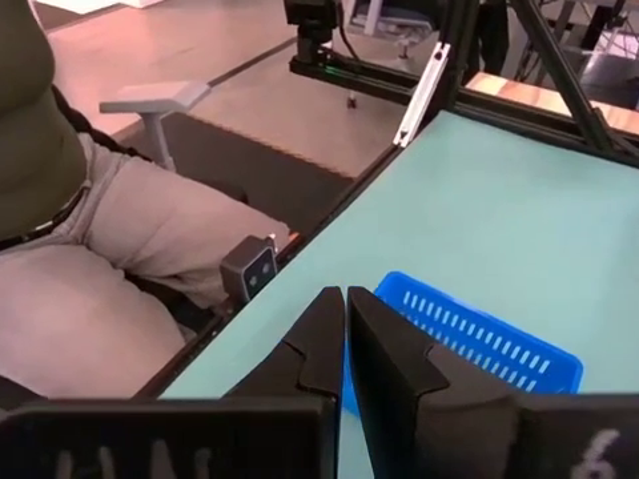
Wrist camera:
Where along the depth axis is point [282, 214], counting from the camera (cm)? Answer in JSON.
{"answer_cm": 178.0}
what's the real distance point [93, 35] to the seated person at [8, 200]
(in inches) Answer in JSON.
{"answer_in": 135.0}
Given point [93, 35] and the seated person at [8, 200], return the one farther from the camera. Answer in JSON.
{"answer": "point [93, 35]"}
